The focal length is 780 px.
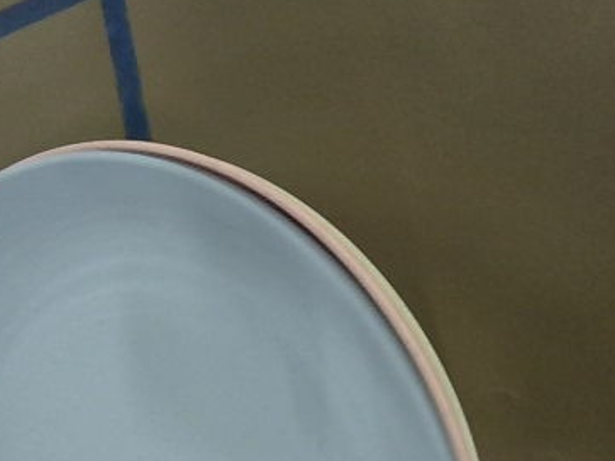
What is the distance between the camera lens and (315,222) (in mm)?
210

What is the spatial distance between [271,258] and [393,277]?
0.038m

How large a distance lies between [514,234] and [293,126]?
7.5 centimetres

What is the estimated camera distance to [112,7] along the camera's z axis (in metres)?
0.273

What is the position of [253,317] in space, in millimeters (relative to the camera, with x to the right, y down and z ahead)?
(-15, 25, 222)

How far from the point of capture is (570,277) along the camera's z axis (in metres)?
0.208

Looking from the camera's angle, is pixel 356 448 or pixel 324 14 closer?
pixel 356 448

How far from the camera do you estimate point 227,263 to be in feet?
0.730

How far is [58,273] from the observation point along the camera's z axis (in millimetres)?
256

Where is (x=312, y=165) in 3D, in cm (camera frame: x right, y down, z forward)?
(0.2, -2.0, 24.0)

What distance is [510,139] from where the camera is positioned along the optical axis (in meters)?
0.216

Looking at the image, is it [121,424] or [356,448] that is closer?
[356,448]

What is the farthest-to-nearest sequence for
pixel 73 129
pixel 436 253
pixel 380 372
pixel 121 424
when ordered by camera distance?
pixel 73 129
pixel 121 424
pixel 436 253
pixel 380 372

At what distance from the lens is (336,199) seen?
0.236 metres

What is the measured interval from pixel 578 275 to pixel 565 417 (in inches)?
1.51

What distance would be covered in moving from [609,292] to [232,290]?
0.103 meters

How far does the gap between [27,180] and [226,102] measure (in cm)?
6.6

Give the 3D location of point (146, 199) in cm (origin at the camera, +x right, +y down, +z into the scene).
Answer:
(-4.7, -0.9, 22.9)

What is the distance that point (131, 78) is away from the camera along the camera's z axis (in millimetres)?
269

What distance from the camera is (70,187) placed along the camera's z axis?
0.239 metres

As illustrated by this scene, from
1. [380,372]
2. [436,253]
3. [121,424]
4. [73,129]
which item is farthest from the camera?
[73,129]

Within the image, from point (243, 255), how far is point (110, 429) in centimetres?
7.9

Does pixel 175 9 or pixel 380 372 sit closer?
pixel 380 372
